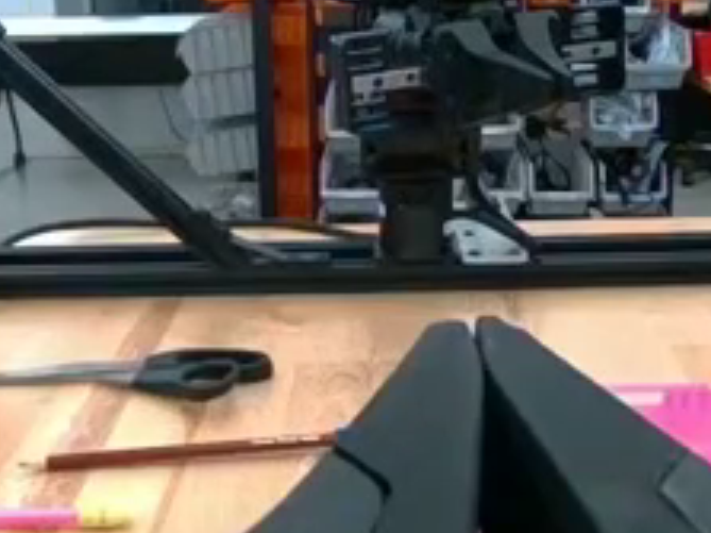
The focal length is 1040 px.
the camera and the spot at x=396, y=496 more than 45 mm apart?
Yes.
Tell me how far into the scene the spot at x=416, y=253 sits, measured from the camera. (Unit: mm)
749 mm.
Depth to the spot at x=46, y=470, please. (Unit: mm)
516 mm.
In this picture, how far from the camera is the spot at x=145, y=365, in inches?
24.7 in.
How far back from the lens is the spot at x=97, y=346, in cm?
66.2 cm.
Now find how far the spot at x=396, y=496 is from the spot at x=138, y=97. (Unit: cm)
364.9 cm.
